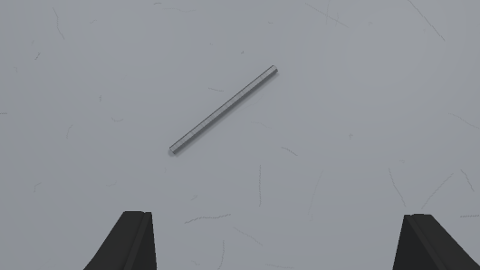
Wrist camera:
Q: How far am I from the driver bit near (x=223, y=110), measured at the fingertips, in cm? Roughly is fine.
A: 7 cm
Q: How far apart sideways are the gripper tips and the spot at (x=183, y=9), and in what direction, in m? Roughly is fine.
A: 0.04 m left
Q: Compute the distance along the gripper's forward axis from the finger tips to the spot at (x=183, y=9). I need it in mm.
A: 101 mm
